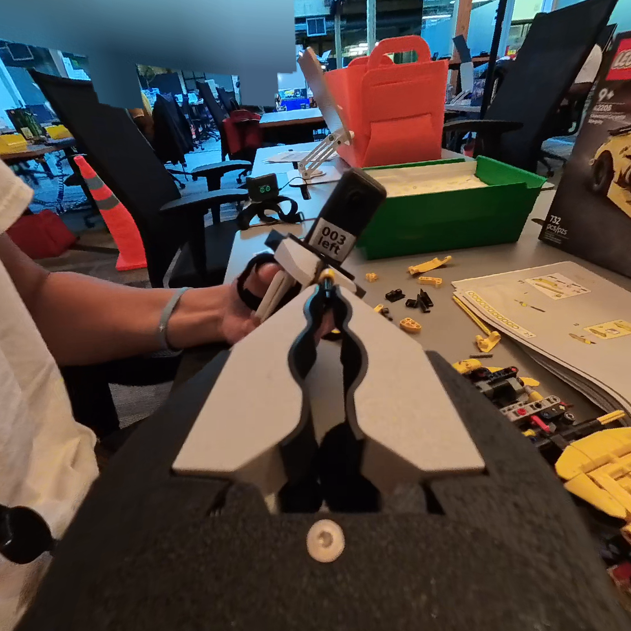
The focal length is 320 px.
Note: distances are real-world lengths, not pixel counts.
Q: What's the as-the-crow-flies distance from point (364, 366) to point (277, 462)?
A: 35mm
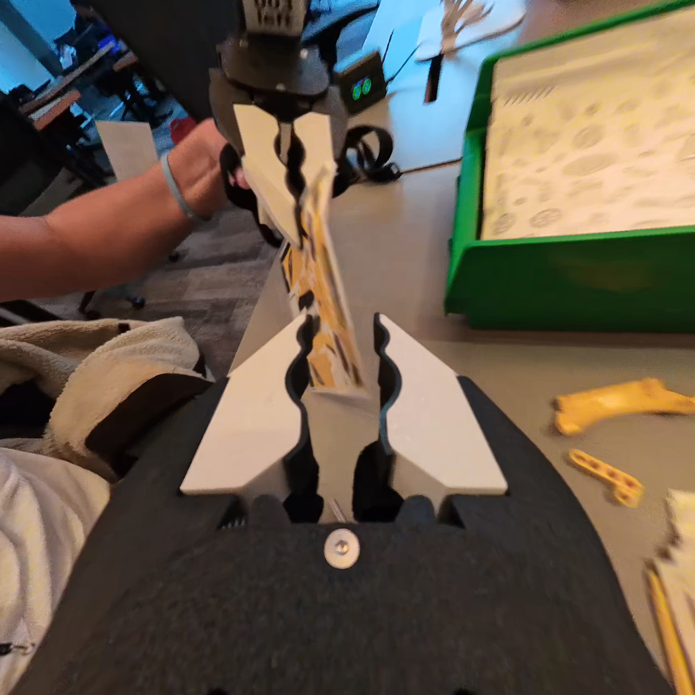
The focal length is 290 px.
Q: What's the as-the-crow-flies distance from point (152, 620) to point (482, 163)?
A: 360mm
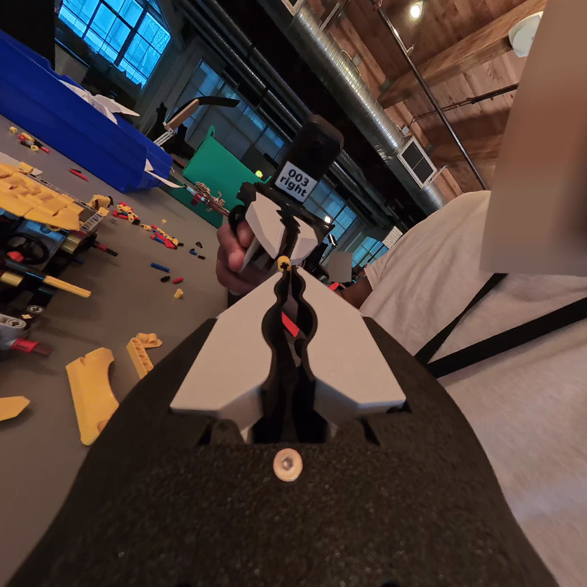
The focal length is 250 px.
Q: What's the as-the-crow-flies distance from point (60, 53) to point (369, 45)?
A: 4275mm
